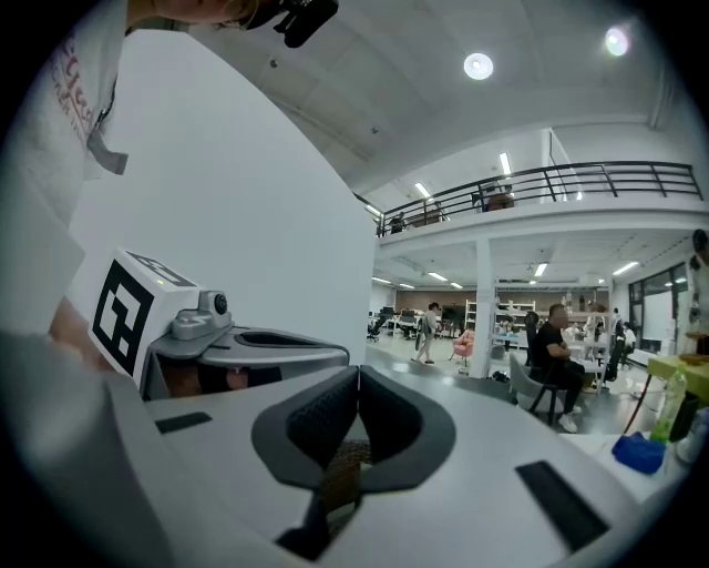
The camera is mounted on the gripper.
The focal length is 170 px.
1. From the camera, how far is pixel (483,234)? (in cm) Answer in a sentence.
Relative to the camera, pixel (483,234) sits at a depth of 246.7 centimeters.
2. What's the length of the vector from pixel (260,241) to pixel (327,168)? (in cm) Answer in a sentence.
The real-world distance between pixel (260,241) and pixel (327,168) is approximately 100.3 centimeters.
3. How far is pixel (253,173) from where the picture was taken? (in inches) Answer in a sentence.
The camera sees pixel (253,173) at a depth of 37.9 inches.
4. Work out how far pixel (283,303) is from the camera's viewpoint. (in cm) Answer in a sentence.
Pixel (283,303) is at a depth of 116.5 centimeters.
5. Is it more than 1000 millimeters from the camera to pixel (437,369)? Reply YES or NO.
YES.
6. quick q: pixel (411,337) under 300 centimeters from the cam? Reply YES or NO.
NO.
